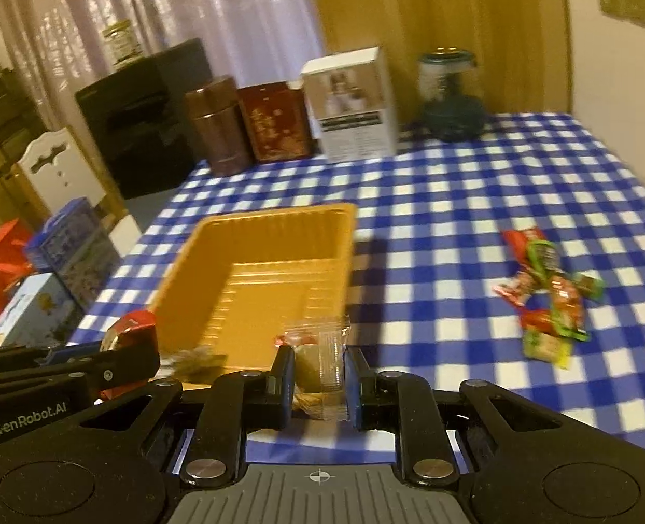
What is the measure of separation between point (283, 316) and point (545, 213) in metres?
0.362

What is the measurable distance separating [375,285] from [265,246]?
158mm

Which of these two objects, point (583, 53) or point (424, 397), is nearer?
point (424, 397)

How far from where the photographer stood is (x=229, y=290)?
48.6cm

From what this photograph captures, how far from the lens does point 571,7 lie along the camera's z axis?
0.515 meters

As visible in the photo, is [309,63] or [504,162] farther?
[309,63]

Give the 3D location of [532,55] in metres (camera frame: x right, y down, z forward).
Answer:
(0.421, -0.415, 0.615)

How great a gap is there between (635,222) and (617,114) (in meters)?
0.235

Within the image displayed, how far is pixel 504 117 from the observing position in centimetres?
69.9

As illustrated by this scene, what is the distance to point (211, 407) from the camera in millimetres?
77

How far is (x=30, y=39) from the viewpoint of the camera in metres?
1.372

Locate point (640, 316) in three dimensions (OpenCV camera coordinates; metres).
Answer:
(0.321, 0.054, 0.291)

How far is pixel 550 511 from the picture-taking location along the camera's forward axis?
0.041 meters

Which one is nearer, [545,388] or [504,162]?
[545,388]

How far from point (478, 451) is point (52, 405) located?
5.24 inches

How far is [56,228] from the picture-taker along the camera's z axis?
2.714ft

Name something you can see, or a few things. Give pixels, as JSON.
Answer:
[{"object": "clear-wrapped brown sweet", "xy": [315, 367]}]

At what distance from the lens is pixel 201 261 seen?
472mm
